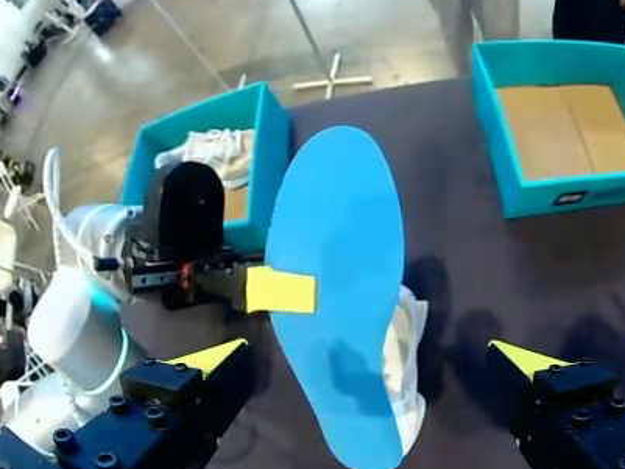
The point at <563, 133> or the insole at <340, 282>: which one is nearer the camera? The insole at <340, 282>
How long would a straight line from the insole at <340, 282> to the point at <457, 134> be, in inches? 20 in
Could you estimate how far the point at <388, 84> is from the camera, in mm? 1598 mm
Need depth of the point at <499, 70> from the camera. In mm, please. 515 mm
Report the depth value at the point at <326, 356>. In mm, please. 194 mm
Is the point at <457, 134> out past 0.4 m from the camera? Yes
